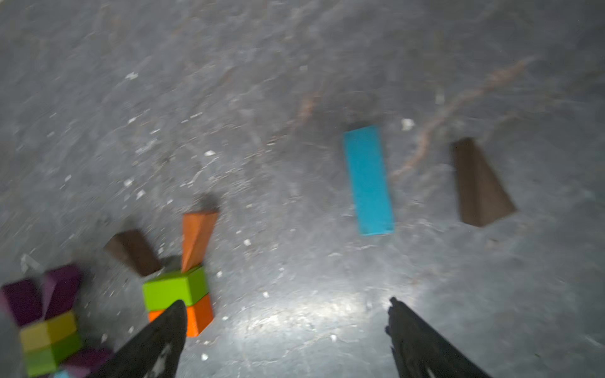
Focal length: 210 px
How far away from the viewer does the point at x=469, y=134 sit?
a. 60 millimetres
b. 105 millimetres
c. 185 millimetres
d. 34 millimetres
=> c
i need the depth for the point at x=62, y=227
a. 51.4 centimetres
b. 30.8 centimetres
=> b
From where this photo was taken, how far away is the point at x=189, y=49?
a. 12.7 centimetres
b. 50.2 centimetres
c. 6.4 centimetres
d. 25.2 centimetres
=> d
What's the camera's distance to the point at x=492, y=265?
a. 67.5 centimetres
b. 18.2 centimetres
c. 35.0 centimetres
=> b
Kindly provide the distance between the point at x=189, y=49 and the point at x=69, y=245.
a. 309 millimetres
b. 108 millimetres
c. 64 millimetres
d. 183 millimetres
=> a
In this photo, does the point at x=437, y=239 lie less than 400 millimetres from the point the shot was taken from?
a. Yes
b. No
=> a
